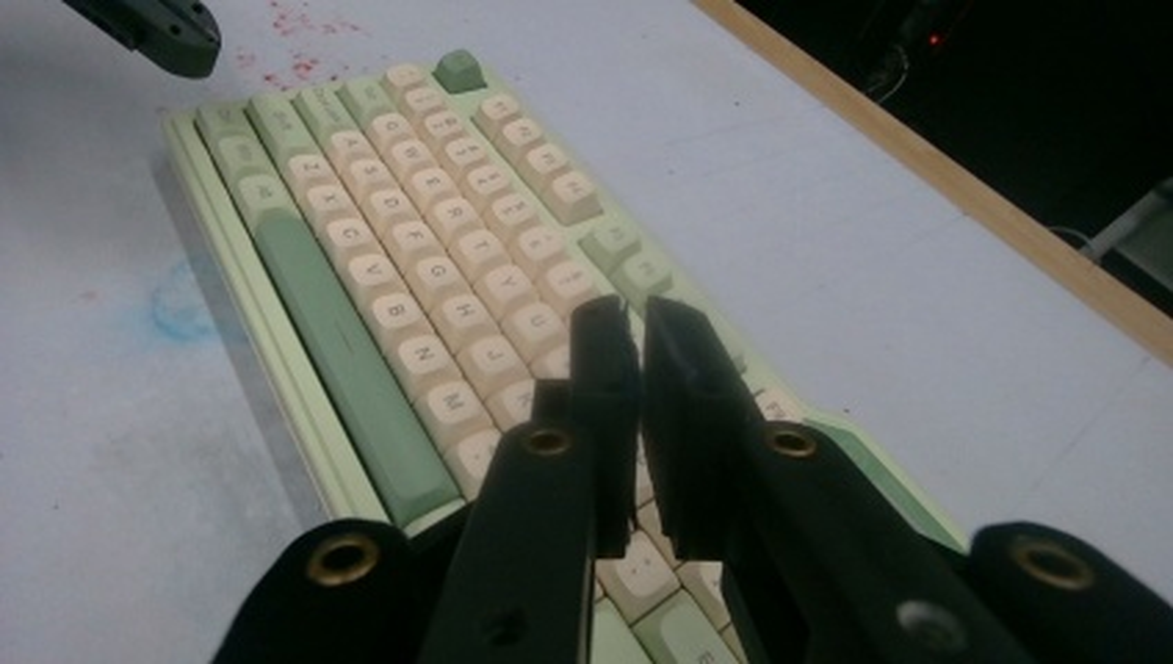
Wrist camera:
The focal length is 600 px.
[request] Tell me the width of the green space bar @ (394,444) in the real world.
[reply] 0.017 m.
